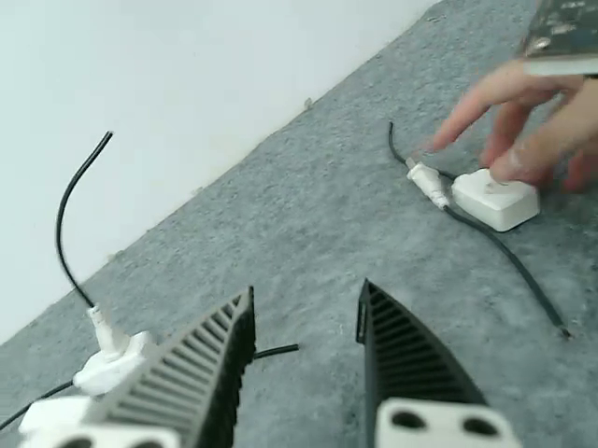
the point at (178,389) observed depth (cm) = 8.4
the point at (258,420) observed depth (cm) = 23.5
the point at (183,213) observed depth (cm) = 47.2
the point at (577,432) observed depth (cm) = 17.3
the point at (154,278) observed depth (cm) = 39.1
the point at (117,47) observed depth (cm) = 41.2
